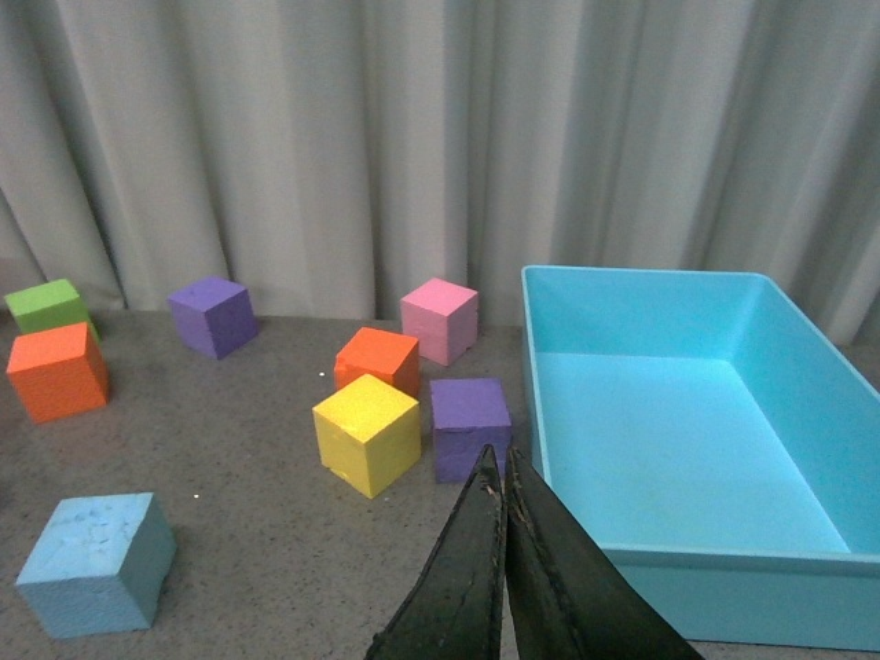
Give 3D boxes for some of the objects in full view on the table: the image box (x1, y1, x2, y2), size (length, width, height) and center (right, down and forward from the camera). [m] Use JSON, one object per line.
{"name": "light blue cube", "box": [16, 492, 176, 638], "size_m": [0.060, 0.055, 0.061], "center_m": [-0.208, 0.150, 0.339]}
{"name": "yellow cube", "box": [312, 374, 421, 498], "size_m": [0.058, 0.058, 0.065], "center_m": [-0.056, 0.089, 0.433]}

